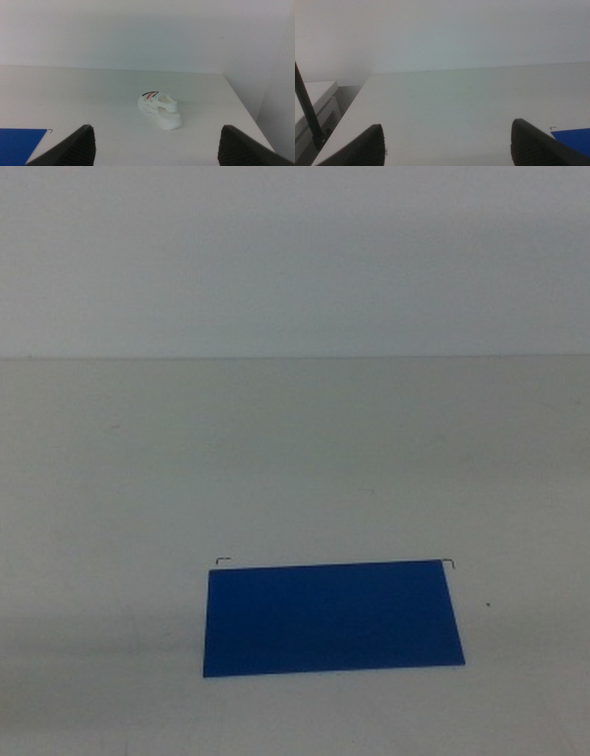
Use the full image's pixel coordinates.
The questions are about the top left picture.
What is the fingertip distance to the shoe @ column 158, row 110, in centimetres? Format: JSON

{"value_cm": 29.4}

